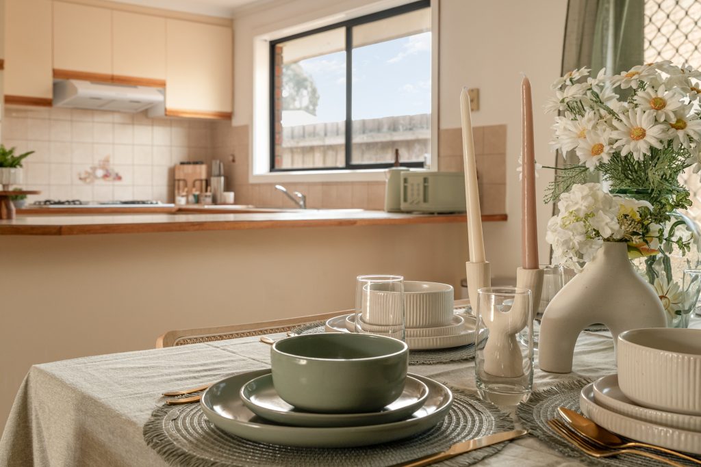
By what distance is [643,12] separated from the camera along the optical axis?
2.91m

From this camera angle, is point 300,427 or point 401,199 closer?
point 300,427

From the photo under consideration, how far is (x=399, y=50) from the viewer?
4.39m

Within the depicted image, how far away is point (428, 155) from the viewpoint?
3924 millimetres

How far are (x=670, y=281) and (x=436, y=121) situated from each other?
9.54 feet

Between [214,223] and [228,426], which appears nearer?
[228,426]

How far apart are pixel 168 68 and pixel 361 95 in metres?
1.61

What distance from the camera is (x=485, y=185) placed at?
11.9ft

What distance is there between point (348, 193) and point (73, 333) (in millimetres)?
2336

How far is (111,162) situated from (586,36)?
3.81 m

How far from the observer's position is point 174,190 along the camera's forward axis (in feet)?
19.0

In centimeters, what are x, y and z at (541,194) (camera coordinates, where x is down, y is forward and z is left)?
(-19, 333, -92)

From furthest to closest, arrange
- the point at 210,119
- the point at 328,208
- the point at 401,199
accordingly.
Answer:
the point at 210,119
the point at 328,208
the point at 401,199

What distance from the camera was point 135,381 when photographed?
2.81 ft

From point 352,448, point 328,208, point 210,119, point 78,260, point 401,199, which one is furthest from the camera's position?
point 210,119

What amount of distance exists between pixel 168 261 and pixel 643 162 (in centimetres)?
206

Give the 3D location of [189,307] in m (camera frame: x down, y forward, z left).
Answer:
(0.30, 2.78, 0.65)

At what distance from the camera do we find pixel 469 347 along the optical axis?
1044mm

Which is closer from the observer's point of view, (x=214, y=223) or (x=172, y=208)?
(x=214, y=223)

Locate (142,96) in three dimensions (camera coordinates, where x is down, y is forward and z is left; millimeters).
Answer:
(-996, 5016, 1504)

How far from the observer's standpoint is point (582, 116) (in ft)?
3.39

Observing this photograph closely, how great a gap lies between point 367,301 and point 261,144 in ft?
15.1

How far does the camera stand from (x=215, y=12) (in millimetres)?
5453
